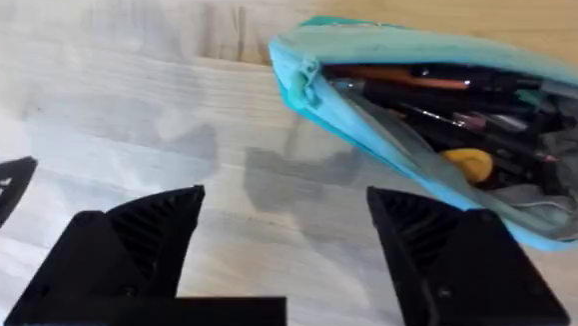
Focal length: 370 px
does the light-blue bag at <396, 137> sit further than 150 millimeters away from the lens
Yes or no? Yes.
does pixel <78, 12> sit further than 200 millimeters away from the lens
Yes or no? Yes.
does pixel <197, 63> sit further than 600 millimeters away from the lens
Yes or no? No.
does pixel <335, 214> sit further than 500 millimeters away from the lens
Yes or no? No.
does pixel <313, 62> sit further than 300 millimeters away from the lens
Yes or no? No.
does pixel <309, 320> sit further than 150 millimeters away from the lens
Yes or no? Yes.
